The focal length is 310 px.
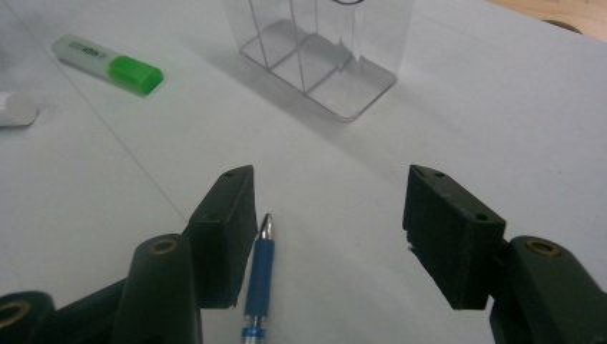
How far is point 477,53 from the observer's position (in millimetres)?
236

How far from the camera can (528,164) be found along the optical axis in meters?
0.186

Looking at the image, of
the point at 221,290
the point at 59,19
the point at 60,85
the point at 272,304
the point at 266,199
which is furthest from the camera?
the point at 59,19

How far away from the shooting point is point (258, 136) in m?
0.217

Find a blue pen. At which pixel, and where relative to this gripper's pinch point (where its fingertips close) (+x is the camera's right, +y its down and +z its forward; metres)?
[258,275], offset (-0.032, 0.047, 0.048)

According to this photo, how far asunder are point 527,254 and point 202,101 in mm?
228

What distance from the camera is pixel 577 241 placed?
0.532ft

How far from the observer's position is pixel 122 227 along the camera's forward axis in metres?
0.193

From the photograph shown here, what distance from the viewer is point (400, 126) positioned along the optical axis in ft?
0.686

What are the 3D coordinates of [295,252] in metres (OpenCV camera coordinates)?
(-0.004, 0.045, 0.174)

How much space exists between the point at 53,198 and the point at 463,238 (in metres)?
0.249

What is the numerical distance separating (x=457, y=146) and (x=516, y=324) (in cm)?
15.3

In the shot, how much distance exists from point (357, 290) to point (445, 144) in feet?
0.356

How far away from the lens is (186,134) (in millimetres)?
226

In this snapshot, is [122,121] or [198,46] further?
[198,46]

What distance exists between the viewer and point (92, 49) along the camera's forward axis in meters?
0.268

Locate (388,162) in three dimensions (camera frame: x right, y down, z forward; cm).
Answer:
(5.4, -0.6, 19.7)

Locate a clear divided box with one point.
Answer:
[321,65]

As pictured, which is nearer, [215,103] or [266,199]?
[266,199]
